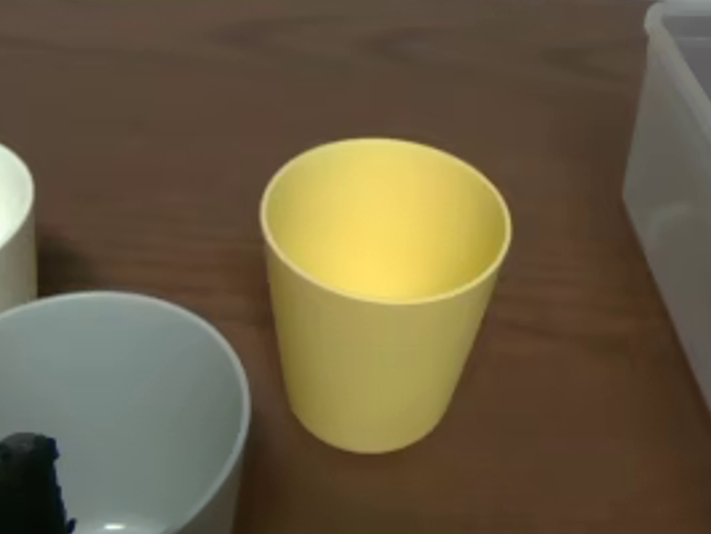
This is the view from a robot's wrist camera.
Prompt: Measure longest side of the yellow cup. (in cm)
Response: 10.3

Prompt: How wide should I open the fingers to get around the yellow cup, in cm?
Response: 6.3

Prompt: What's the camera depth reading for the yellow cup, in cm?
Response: 30.0

